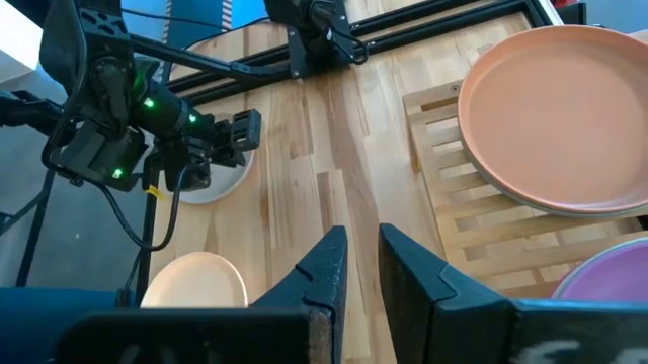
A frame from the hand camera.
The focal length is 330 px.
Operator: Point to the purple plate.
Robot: [608, 278]
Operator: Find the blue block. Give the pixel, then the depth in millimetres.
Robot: blue block not visible
